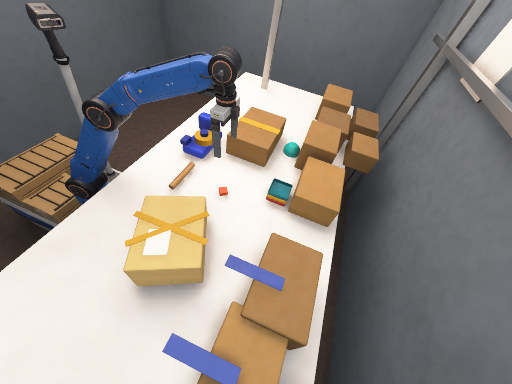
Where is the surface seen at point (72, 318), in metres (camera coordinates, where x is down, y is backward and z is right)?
(0.380, -0.635, -0.551)

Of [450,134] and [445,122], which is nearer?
[450,134]

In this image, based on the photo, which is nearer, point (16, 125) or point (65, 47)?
point (16, 125)

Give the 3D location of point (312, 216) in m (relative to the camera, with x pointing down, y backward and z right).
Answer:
(0.112, -0.965, 0.258)

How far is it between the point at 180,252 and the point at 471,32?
1840 millimetres

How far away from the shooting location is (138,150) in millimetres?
2191

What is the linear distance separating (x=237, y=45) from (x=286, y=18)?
634 mm

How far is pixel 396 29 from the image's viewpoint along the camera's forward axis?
1.94m

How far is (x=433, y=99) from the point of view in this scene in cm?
128.0

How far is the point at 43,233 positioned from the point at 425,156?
2.51 m

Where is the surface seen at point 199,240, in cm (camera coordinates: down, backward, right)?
(15.8, -69.0, -18.4)

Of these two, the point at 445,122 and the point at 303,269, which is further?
the point at 445,122

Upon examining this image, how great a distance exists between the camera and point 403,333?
821mm

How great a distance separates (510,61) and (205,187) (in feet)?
4.37

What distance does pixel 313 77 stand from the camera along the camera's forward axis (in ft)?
8.06

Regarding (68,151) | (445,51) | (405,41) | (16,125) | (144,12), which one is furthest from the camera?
(144,12)

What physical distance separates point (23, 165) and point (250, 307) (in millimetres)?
1684

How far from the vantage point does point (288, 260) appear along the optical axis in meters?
0.68

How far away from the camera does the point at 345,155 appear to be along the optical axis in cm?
131.8

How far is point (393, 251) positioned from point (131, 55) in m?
3.11

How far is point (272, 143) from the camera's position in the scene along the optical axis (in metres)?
1.13

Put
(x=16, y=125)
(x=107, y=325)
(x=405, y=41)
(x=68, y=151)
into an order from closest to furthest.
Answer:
(x=107, y=325), (x=68, y=151), (x=16, y=125), (x=405, y=41)

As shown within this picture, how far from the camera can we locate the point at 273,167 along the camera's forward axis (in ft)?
3.93
